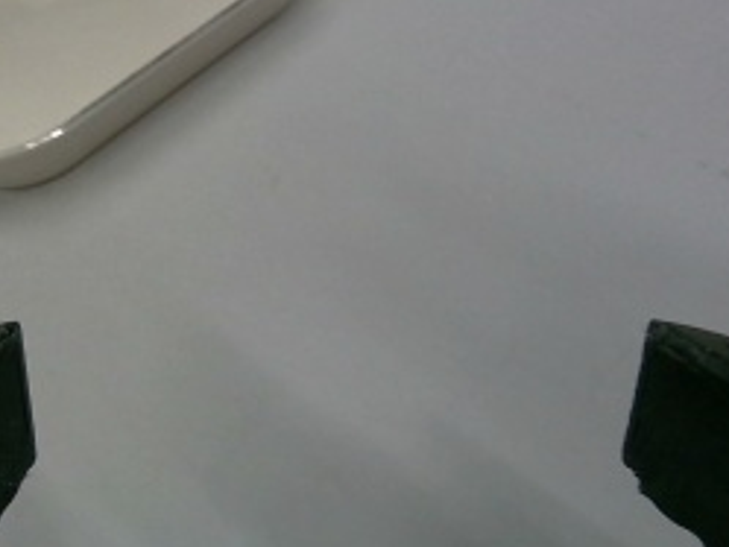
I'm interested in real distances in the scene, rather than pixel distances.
straight-line distance the point at [610, 214] to the point at [159, 153] - 123 mm
the point at [352, 100] distance from lens - 196 mm
estimated depth of the point at [159, 153] - 182 mm
farther from camera (the point at [109, 10] vs the point at [177, 71]) - The point at [109, 10]
the point at [548, 352] vs the point at [698, 65] nearer camera - The point at [548, 352]
depth of the point at [610, 214] - 171 mm
